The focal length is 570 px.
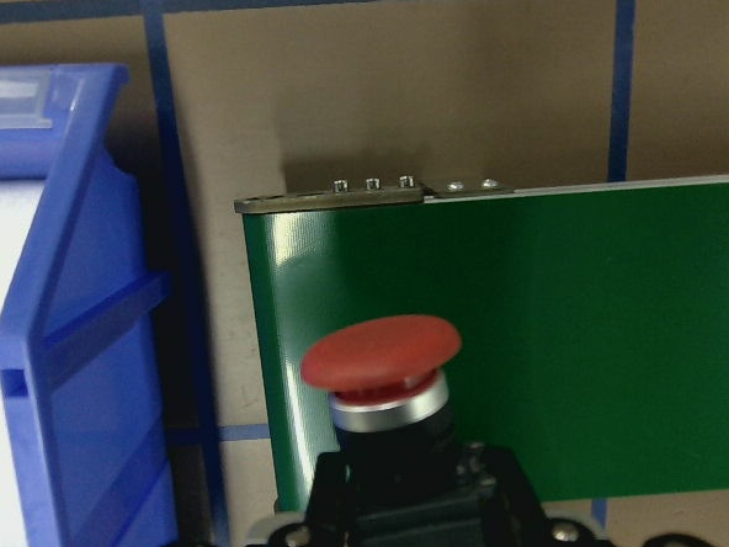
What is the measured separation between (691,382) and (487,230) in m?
0.123

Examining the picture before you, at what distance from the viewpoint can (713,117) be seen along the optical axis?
0.987ft

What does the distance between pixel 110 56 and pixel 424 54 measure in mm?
161

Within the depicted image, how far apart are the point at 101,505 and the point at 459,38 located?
0.923 feet

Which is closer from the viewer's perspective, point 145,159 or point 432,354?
point 432,354

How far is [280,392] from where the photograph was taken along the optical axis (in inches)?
10.48

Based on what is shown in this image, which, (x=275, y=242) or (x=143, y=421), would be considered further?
(x=143, y=421)

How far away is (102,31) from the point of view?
29.3cm

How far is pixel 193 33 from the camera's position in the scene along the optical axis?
0.960 feet

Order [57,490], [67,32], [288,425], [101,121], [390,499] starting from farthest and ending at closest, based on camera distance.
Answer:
[67,32]
[288,425]
[101,121]
[57,490]
[390,499]

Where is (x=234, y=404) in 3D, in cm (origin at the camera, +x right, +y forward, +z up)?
(-7.8, 34.3, -7.9)

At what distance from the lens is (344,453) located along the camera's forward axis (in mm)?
144

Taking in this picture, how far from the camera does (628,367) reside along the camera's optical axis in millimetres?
262

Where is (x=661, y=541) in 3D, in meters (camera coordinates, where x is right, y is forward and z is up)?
(0.055, 0.103, -0.049)

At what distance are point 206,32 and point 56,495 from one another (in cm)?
22.1

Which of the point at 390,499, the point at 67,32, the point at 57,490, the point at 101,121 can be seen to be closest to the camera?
the point at 390,499

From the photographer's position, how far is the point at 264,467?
354mm

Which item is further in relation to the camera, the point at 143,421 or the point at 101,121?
the point at 143,421

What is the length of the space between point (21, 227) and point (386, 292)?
0.186 m

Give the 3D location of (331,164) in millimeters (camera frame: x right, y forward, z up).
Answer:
(-17, 308, 59)

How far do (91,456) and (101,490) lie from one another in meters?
0.022

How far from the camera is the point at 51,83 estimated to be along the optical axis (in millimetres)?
248

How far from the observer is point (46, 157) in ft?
0.846
